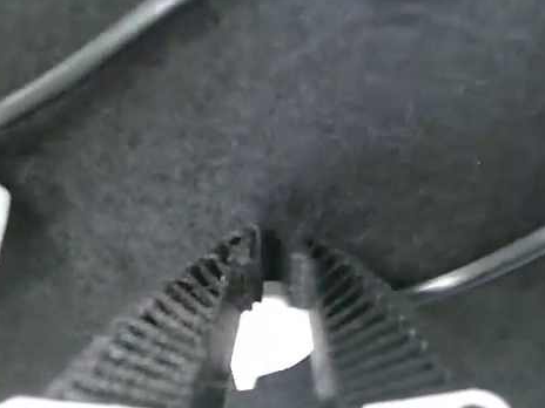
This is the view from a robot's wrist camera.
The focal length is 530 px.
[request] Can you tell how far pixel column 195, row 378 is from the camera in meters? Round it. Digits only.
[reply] 0.09
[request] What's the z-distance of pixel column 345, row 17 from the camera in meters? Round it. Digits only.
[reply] 0.10
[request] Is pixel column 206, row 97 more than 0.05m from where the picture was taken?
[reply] Yep.
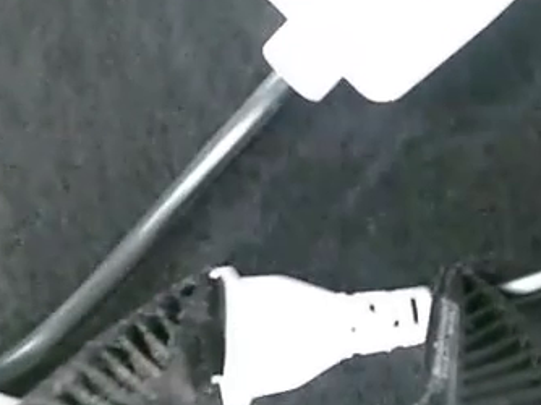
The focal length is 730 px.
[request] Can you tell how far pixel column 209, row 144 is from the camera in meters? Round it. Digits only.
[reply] 0.13
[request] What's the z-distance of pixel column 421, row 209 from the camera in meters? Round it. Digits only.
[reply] 0.12
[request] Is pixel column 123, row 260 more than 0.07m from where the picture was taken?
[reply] Yep.
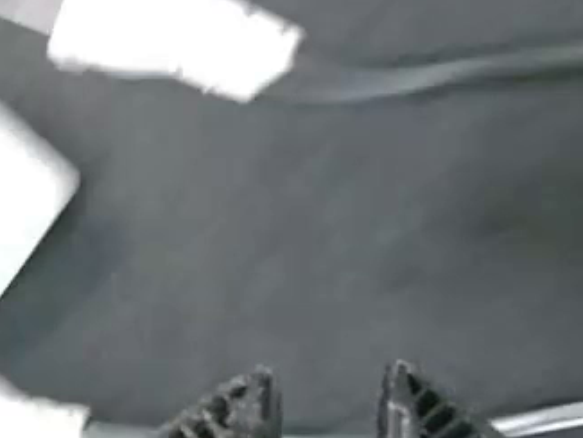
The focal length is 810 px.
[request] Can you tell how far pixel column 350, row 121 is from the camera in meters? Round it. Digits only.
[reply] 0.16
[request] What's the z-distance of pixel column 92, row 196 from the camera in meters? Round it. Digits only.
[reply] 0.17
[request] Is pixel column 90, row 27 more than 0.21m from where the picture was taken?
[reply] Nope.
